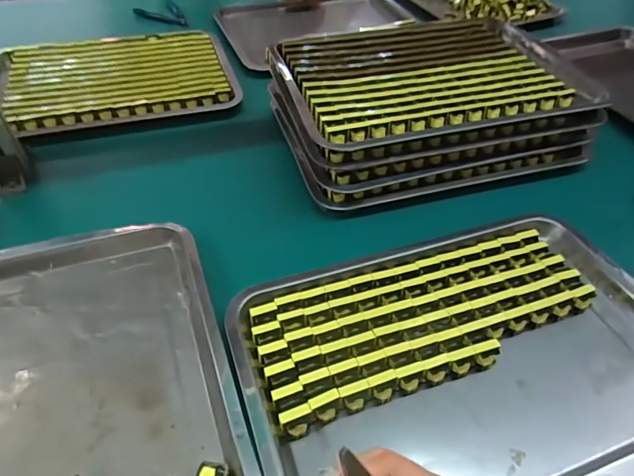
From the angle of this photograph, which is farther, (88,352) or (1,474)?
(88,352)

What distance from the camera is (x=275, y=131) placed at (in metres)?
0.697

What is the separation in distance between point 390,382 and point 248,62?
0.660 m

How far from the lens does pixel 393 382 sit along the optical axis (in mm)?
357

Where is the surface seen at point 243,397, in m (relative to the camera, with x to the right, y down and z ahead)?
(-0.058, 0.125, 0.353)

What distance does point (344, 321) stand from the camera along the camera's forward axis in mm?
399

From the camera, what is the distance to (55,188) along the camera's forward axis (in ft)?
1.939

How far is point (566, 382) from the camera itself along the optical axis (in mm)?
386

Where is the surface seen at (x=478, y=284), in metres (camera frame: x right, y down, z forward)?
(0.158, 0.046, 0.439)

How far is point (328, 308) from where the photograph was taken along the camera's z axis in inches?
16.35

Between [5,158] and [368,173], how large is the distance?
445mm

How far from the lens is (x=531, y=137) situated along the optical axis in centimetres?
58.9

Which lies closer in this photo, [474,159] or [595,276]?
[595,276]

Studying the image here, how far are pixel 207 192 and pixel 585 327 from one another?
0.508 m

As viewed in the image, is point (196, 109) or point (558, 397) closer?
point (558, 397)

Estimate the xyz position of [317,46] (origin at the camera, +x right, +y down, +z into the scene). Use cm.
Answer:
(0.1, -27.4, 64.8)

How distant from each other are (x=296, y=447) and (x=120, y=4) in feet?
3.355

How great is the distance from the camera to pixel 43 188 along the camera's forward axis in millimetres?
584

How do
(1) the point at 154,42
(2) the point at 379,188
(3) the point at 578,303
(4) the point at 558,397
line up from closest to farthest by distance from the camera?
(4) the point at 558,397 → (3) the point at 578,303 → (2) the point at 379,188 → (1) the point at 154,42

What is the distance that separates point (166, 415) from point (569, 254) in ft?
1.436

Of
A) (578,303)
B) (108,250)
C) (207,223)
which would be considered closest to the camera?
(578,303)

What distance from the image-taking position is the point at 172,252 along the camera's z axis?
490mm

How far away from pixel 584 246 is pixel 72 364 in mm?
520
